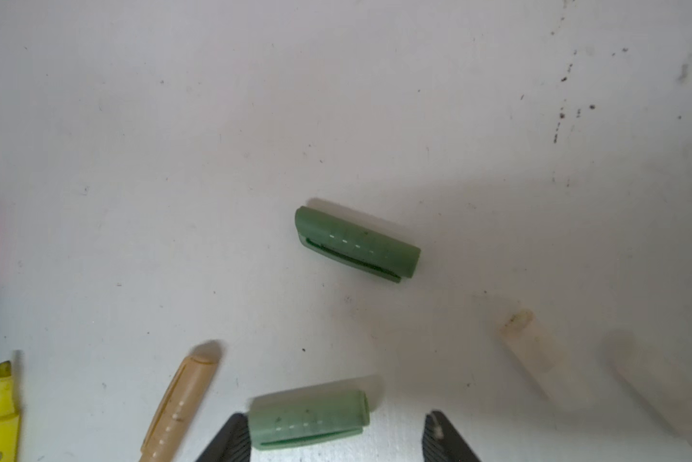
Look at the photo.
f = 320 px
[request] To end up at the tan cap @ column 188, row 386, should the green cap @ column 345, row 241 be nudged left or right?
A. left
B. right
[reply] A
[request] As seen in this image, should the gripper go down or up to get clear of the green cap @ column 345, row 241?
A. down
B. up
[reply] A
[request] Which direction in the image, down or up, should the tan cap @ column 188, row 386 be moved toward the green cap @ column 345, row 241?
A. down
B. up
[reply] B
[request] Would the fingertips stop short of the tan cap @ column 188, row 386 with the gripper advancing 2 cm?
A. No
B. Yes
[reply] B
